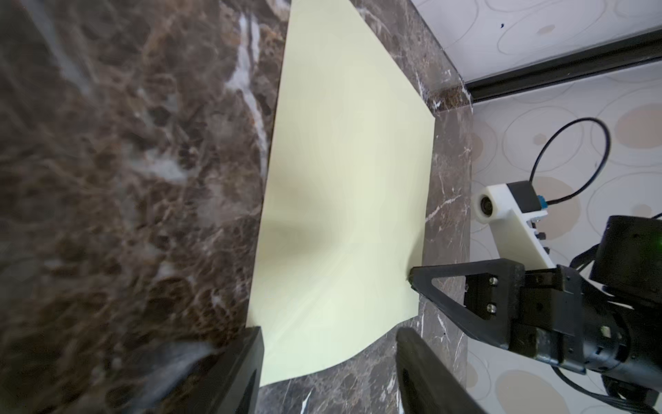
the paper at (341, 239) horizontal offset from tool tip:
right: 0.8 cm
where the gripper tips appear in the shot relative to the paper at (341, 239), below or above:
below
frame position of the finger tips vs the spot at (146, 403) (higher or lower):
higher
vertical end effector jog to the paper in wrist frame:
up: 0.7 cm
